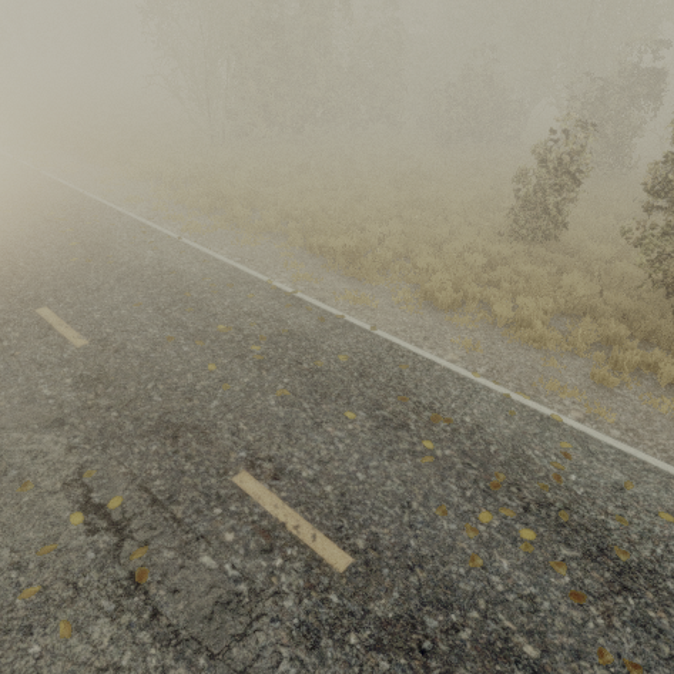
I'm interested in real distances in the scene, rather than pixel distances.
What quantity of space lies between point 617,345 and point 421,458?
4.31m

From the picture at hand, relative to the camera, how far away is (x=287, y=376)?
6.29 meters

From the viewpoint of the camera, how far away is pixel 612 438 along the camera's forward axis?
5744mm

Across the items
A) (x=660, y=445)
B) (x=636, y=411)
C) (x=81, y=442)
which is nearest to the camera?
(x=81, y=442)

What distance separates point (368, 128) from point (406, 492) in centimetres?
2471

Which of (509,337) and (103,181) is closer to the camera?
(509,337)

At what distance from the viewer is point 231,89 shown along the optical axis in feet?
67.8

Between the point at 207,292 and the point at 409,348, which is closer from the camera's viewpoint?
the point at 409,348

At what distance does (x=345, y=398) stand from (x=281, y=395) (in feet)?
2.75

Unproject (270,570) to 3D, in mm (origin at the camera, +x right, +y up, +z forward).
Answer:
(-575, -2022, 3878)

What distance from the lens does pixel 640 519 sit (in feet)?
15.0

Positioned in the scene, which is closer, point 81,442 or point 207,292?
point 81,442

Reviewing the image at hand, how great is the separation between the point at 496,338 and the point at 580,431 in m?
2.54

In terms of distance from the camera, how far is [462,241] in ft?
39.0

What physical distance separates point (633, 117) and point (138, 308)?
18.8 metres

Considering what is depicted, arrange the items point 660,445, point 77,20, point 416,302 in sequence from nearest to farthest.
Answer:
point 660,445 → point 416,302 → point 77,20

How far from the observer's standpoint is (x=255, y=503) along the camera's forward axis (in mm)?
4452

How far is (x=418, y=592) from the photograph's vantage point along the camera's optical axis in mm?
3769

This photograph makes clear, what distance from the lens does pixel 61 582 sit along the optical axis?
3.74 meters

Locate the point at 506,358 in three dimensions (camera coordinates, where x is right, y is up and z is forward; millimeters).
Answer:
(2816, -363, 7484)

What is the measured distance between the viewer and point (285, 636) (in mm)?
3437

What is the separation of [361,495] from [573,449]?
2.78 m
